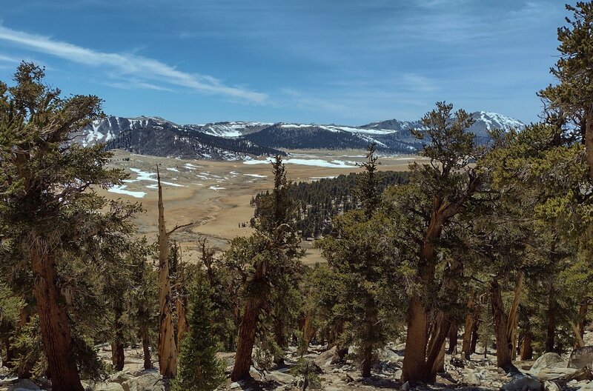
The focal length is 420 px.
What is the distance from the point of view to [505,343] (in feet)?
49.8

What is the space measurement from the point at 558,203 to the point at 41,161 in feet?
36.9

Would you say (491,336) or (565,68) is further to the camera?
(491,336)

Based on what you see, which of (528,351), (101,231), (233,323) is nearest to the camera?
(101,231)

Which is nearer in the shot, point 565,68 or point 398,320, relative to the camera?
point 565,68

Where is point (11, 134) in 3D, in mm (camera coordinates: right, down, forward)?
(-5707, -1224, 8492)

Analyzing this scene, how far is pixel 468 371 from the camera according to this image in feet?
57.0

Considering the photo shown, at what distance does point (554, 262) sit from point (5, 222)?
15.9m

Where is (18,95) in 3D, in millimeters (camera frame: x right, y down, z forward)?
(-6965, -2501, 10641)

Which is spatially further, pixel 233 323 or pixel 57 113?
pixel 233 323

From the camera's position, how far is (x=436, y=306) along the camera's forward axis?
467 inches

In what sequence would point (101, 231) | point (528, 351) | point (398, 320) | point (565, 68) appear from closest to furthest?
1. point (565, 68)
2. point (101, 231)
3. point (398, 320)
4. point (528, 351)

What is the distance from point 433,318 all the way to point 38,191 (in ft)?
36.4

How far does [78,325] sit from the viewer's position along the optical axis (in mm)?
11812

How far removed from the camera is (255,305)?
1500 centimetres

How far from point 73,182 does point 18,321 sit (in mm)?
9123

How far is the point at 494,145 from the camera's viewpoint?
12.0 m

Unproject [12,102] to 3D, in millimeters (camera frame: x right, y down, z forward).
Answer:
(-6760, -2212, 10086)

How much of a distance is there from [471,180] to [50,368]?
39.5 ft

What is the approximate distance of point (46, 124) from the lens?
10430 millimetres

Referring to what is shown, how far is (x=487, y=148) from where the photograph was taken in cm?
1158

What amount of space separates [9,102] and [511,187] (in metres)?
12.6

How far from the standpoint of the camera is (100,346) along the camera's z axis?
36312 millimetres
